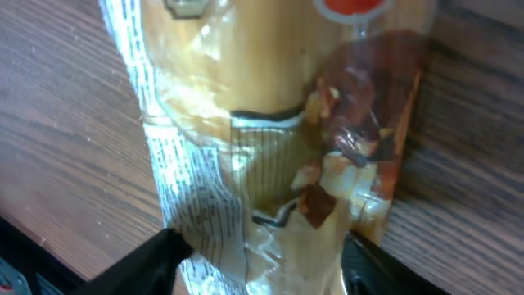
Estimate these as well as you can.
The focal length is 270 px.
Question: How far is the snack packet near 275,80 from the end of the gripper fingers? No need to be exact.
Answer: 6 centimetres

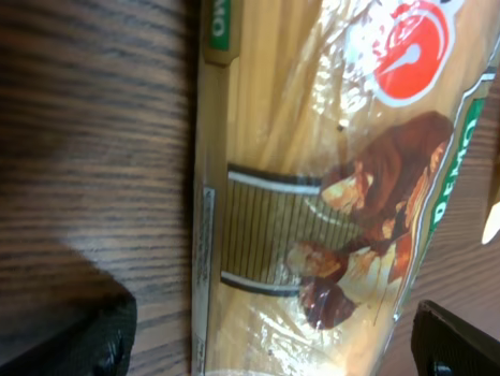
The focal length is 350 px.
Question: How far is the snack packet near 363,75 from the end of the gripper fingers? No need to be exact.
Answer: 7 centimetres

